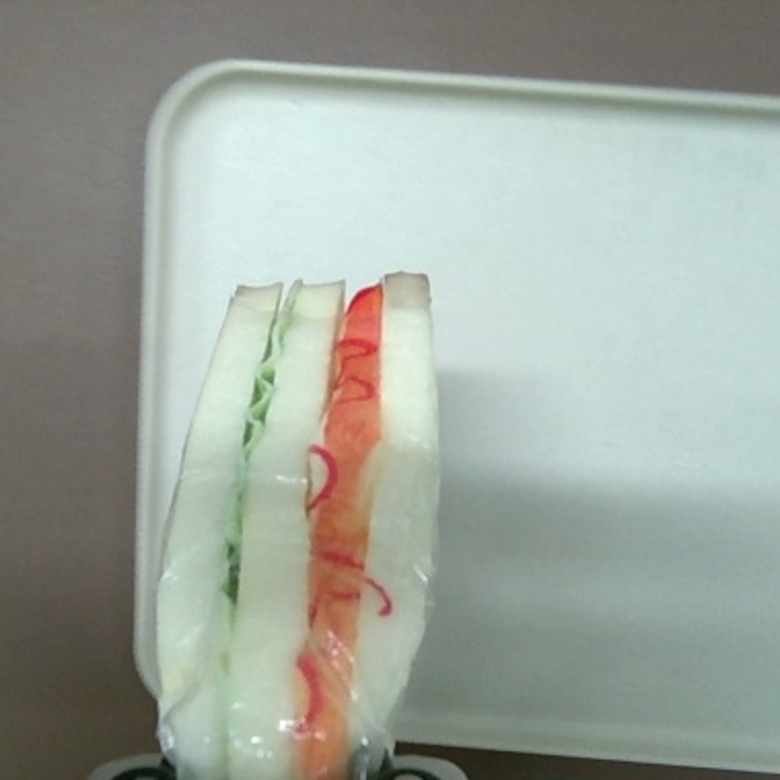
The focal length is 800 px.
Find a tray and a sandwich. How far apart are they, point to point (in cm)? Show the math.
Tray: at (671, 414), depth: about 32.2 cm
Sandwich: at (301, 579), depth: about 14.0 cm
Offset across the image: about 14.5 cm
Depth offset = 32.2 - 14.0 = 18.2 cm
Total distance = sqrt(offset across the image^2 + depth offset^2) = sqrt(14.5^2 + 18.2^2) = 23.3 cm
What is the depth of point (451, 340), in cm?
32.0
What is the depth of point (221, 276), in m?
0.319
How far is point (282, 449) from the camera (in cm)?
15.9
